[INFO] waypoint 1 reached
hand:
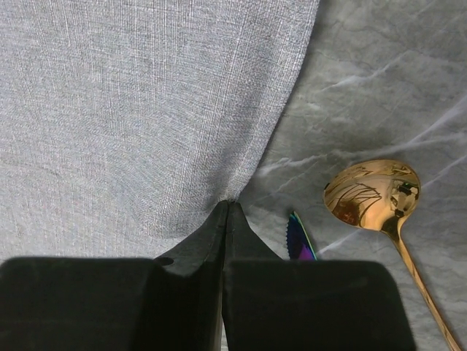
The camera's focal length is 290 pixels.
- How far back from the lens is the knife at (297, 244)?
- 0.161 m
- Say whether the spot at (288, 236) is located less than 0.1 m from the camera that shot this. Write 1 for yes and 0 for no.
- 0
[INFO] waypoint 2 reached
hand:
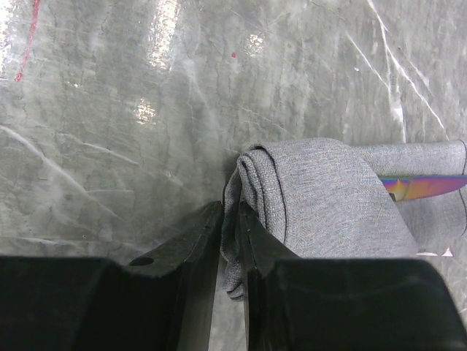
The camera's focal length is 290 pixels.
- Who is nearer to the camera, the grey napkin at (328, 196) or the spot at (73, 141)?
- the spot at (73, 141)
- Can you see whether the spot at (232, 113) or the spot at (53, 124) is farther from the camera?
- the spot at (232, 113)
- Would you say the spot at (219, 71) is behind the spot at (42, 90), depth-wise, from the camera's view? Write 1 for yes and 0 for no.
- 1
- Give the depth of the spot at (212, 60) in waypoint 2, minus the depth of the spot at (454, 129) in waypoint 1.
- 0.021 m
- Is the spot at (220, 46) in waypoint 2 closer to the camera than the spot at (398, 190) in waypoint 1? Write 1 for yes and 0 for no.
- 0
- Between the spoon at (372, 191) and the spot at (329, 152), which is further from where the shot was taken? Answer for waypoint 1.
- the spot at (329, 152)
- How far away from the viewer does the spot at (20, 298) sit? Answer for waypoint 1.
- 0.031 m
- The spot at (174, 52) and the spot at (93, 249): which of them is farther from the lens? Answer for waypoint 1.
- the spot at (93, 249)
